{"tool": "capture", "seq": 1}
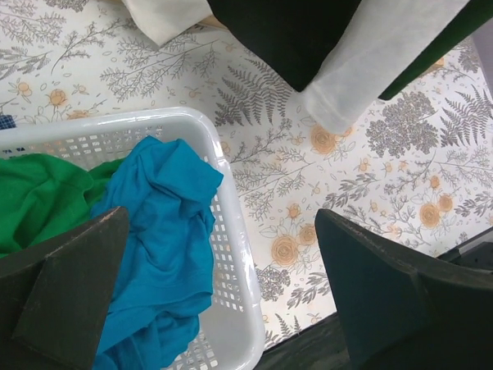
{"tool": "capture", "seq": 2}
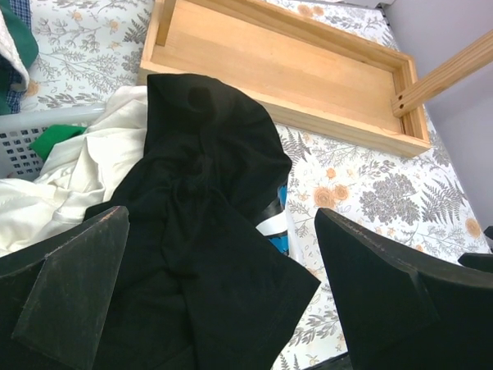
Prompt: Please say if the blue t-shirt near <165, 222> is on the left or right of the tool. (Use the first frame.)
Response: left

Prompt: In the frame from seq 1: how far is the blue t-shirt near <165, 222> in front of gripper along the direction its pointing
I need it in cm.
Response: 7.6

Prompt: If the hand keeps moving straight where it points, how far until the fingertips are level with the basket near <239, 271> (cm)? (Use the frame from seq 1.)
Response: 4.6

